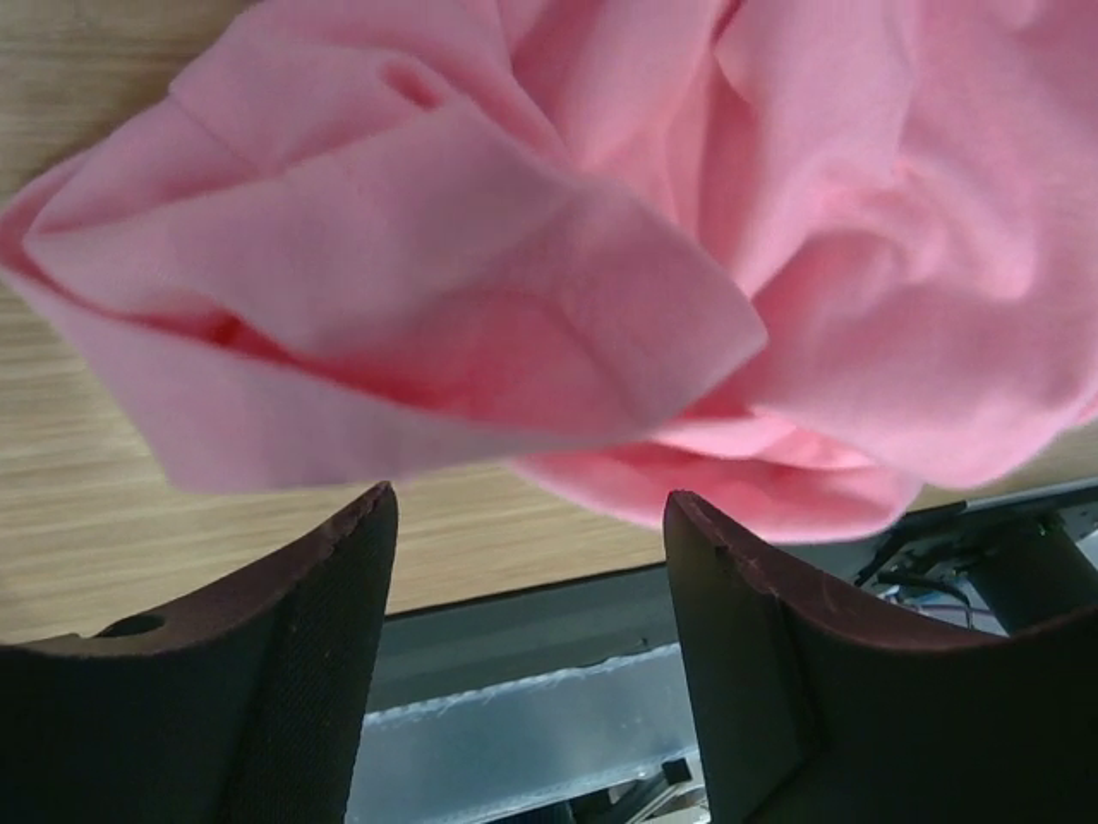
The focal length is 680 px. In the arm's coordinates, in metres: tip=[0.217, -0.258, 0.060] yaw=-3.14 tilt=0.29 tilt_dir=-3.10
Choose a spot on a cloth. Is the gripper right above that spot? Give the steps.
Cloth: pixel (757, 253)
Spot straight below the gripper: (479, 336)
Error right in the picture: about 0.052 m
Error up in the picture: about 0.042 m
Picture right, in the arm's axes = (cos(yaw), sin(yaw)) = (cos(-3.14), sin(-3.14)) = (-1.000, -0.002)
Picture up, in the arm's axes = (-sin(yaw), cos(yaw)) = (0.002, -1.000)
Move = error right * picture right + error up * picture up = 0.052 * (-1.000, -0.002) + 0.042 * (0.002, -1.000) = (-0.052, -0.042) m
Target = tip + move = (0.217, -0.258) + (-0.052, -0.042) = (0.165, -0.300) m
Length of the move = sqrt((-0.052)^2 + (-0.042)^2) = 0.067 m
Lined up (within 0.02 m)? 0.067 >= 0.02, so no
